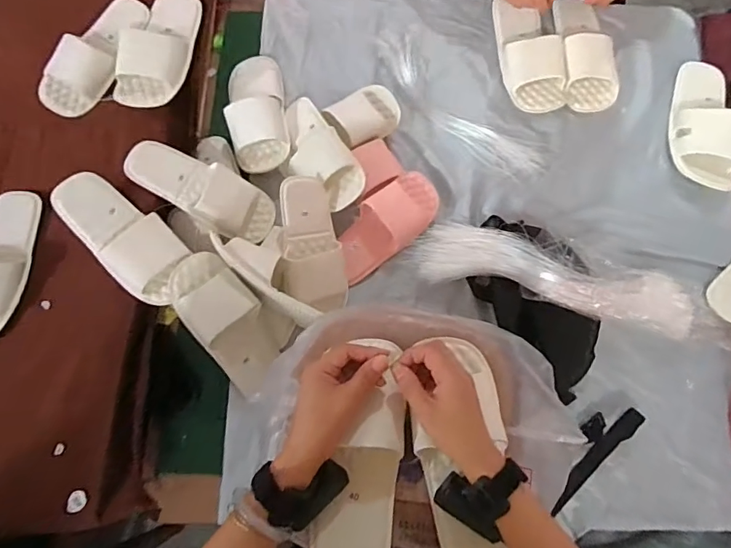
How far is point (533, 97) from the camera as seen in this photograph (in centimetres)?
88.6

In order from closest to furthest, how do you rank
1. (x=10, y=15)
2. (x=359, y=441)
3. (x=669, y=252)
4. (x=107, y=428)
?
(x=359, y=441)
(x=107, y=428)
(x=669, y=252)
(x=10, y=15)

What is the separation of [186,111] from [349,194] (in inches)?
13.07

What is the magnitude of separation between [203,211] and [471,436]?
52.4 centimetres

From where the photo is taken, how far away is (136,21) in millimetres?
817

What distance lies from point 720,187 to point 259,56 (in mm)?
879

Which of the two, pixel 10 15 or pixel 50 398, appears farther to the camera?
pixel 10 15

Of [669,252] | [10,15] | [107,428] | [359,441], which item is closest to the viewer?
[359,441]

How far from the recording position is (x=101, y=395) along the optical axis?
68.5 cm

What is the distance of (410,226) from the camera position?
800mm

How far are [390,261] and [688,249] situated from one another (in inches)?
20.30

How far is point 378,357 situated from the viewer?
1.547ft

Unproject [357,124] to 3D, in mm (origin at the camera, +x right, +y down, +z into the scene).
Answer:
(-11, -253, 818)

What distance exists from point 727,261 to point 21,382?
1.116m

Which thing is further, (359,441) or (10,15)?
(10,15)

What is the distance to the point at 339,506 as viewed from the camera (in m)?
0.496

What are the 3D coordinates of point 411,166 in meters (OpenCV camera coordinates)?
(0.085, -0.194, 0.866)

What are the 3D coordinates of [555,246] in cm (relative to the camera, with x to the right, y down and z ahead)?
(28.9, -4.1, 71.3)

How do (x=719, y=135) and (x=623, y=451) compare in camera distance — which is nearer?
(x=623, y=451)

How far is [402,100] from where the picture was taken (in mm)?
910

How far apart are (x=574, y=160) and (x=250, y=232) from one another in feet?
1.900

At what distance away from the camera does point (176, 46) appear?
0.818 metres

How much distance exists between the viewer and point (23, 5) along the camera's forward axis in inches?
35.98
